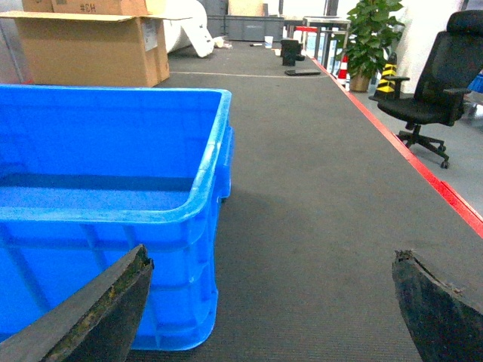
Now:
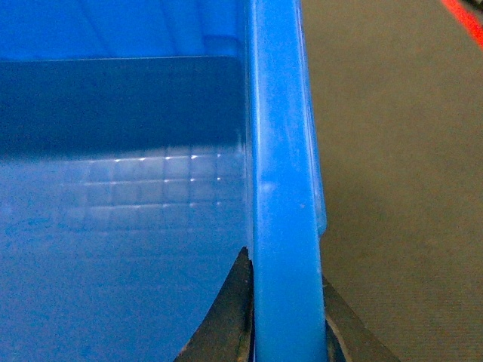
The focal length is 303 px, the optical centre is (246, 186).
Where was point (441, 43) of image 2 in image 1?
[366, 148]
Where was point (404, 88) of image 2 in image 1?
[335, 169]
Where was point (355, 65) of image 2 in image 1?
[302, 156]
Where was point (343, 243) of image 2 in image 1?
[272, 247]
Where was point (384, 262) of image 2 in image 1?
[302, 259]
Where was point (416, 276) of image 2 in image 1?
[324, 269]
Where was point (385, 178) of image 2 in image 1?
[311, 214]
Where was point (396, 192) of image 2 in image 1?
[318, 222]
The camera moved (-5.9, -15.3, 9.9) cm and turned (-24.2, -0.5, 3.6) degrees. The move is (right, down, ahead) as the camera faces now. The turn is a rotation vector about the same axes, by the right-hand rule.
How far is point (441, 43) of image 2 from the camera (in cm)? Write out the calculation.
Match in image 1: (366, 148)
Lens distortion: small
Corrected for the turn = (366, 148) rotated by (24.2, 0.5, -3.6) degrees = (382, -9)
Parallax in x = 382 − 441 = -59 px
Pixels from centre = 382 − 246 = 136 px
Depth = (focal length × move right − pixels from centre × move ahead) / parallax = (303 × (-5.9) − 136 × 9.9) / (-59) = (-1787.7 − 1346.4) / (-59) = -3134.1 / (-59) = 53.1 cm
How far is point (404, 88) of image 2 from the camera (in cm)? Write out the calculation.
Match in image 1: (335, 169)
Lens distortion: small
Corrected for the turn = (335, 169) rotated by (24.2, 0.5, -3.6) degrees = (344, 22)
Parallax in y = 22 − 88 = -66 px
Pixels from centre = 22 − 186 = -164 px
Depth = (focal length × move down − pixels from centre × move ahead) / parallax = (303 × (-15.3) − (-164) × 9.9) / (-66) = (-4635.9 − (-1623.6)) / (-66) = -3012.3 / (-66) = 45.6 cm
